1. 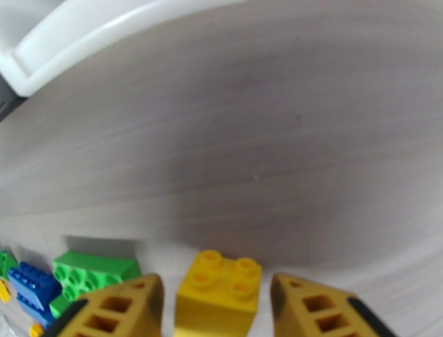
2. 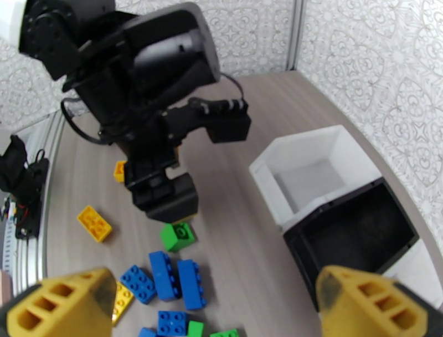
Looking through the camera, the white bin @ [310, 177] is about 39 cm away.
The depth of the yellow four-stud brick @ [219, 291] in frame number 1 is 8 cm.
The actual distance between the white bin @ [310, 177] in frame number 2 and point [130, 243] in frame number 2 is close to 31 cm.
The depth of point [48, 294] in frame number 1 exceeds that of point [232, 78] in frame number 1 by 3 cm.
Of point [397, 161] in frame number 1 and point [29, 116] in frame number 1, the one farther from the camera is point [29, 116] in frame number 1.
